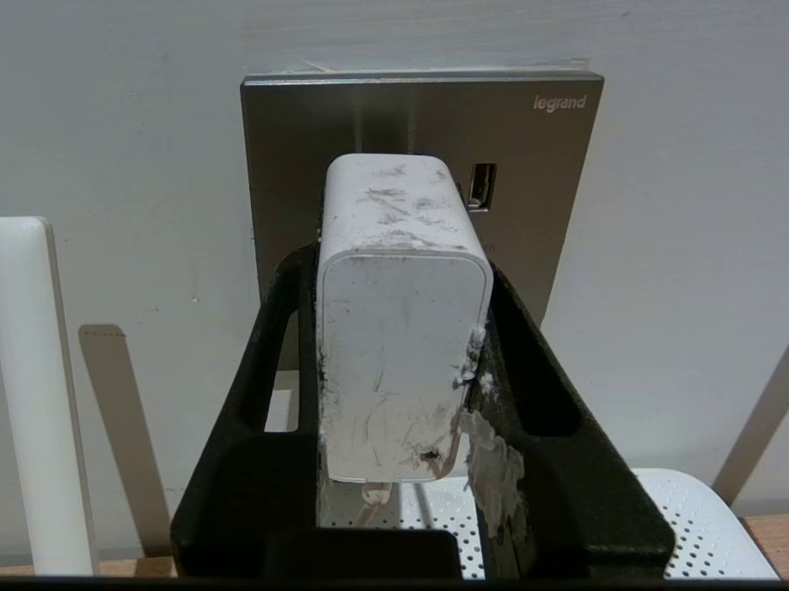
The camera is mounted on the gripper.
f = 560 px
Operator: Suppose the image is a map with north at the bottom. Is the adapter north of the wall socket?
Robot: yes
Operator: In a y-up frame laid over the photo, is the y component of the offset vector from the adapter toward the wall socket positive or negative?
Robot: positive
